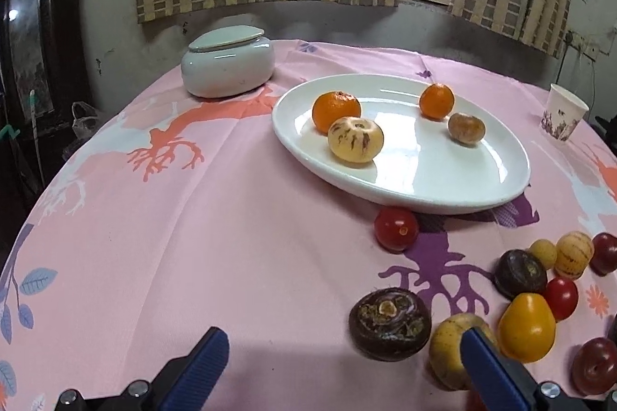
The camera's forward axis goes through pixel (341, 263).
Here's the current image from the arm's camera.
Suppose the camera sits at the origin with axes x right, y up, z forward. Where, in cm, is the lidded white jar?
(-14.6, 22.6, 29.0)
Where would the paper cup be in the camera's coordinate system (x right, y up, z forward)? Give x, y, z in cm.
(33.0, 19.8, 30.0)
